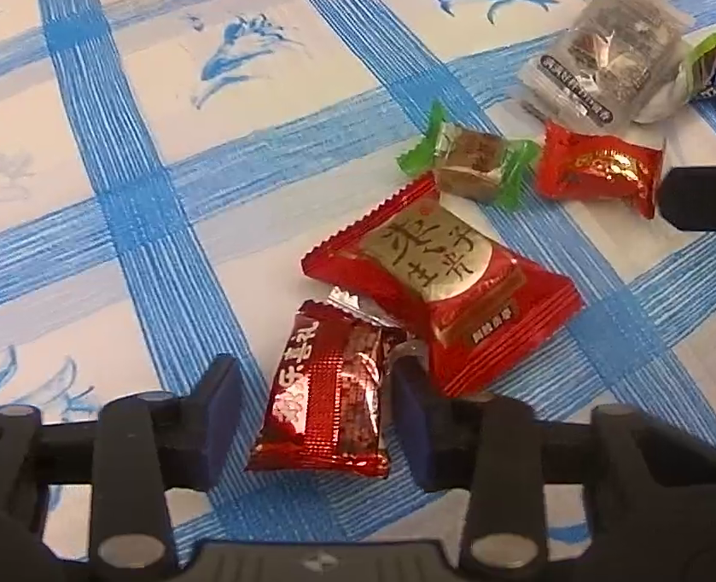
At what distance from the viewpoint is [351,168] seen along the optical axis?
0.217 m

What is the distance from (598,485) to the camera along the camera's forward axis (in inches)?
3.45

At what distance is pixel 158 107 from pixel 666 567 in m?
0.224

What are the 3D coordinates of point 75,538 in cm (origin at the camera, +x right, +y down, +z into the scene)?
(-7.5, 7.0, 15.3)

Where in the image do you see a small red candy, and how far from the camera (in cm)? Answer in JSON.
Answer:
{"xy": [596, 170], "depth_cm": 20.2}

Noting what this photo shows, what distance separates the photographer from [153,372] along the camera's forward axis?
180 mm

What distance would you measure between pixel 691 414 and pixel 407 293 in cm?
10.3

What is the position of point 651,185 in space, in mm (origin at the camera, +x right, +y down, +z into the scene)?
(102, -34, 202)

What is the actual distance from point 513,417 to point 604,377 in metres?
0.103

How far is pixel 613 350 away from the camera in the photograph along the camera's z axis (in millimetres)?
190

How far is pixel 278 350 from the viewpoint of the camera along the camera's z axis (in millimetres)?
186

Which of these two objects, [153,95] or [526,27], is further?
[526,27]

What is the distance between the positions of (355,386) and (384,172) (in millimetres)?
92

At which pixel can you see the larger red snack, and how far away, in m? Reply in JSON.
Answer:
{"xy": [447, 298], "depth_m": 0.160}

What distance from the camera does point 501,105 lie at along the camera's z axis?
235 mm

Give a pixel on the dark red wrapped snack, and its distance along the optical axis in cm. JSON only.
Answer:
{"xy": [328, 392], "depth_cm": 15.2}

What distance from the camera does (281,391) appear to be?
6.06 inches

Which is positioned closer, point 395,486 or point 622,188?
point 395,486

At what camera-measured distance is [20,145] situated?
215 mm

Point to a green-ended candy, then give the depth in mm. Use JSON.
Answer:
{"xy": [470, 157], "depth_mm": 205}

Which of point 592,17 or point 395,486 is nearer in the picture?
point 395,486
